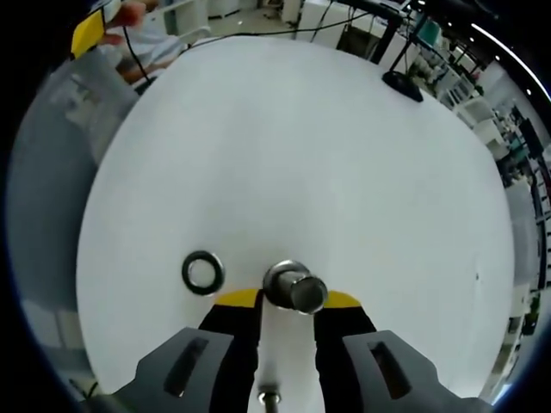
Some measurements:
(1) How far is the point at (255, 76) from me, looking through this camera?
Solution: Close to 20 centimetres.
(2) Find which of the point at (170, 342) and the point at (362, 163) lies farther from the camera.
Solution: That would be the point at (362, 163).
(3) what depth is the point at (351, 252) at
Solution: The point at (351, 252) sits about 15 centimetres away.
(4) Of the point at (149, 173) and the point at (392, 124), which one is farther from the camera?
Solution: The point at (392, 124) is further.
(5) need distance the point at (284, 108) to the point at (351, 252)
Solution: Around 17 centimetres.
(6) How far is the point at (284, 108) from where the picture was taken?
Solution: 19 centimetres, roughly.
(7) Find the distance between the point at (170, 342) and the point at (392, 124).
Solution: It's about 31 centimetres.
